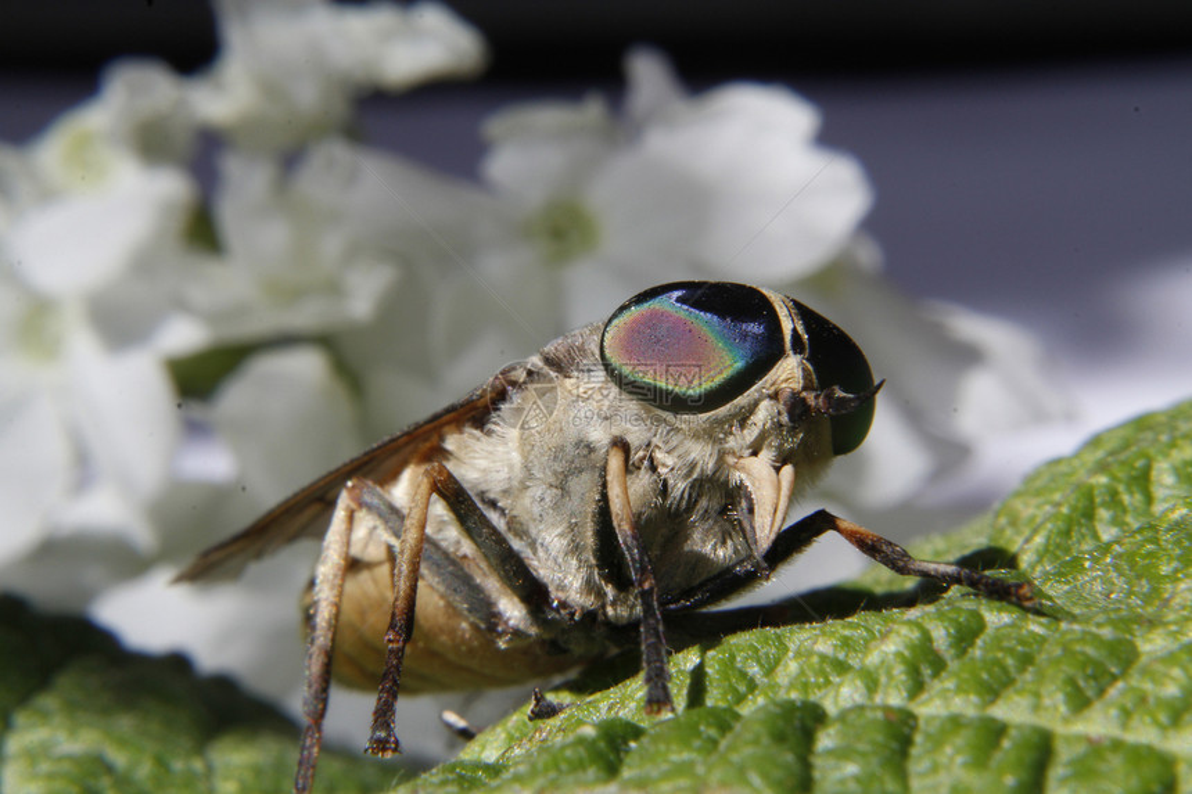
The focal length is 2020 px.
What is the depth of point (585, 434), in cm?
4.6
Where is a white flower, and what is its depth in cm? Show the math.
Position in the image: (675, 187)
Edge pixels: (487, 179), (869, 190)
Size in pixels = sqrt((869 - 487)^2 + (190 - 179)^2) = 382 px
Actual size ≈ 1.2 cm
Distance from the camera = focal length * actual size / size in pixels = 2020 * 1.2 / 382 = 6.3 cm
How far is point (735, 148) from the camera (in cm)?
6.4
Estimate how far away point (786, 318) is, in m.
0.044
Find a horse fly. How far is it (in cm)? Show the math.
Position in the image: (581, 503)
Edge pixels: (186, 579), (872, 378)
Size in pixels = sqrt((872 - 186)^2 + (579 - 378)^2) = 715 px
Actual size ≈ 1.6 cm
Distance from the camera = focal length * actual size / size in pixels = 2020 * 1.6 / 715 = 4.5 cm
